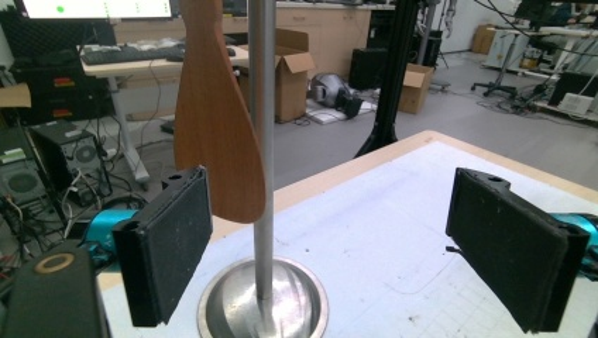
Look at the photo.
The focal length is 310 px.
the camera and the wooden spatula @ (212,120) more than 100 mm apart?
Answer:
yes
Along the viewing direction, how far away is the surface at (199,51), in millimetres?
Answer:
I'd estimate 162 mm.
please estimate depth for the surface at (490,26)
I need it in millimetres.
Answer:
About 5291 mm.
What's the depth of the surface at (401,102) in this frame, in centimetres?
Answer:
That's 280.0 cm.
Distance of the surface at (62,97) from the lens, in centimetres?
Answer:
The depth is 216.7 cm.
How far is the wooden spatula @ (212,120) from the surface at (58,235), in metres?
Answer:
I'd say 1.469 m.
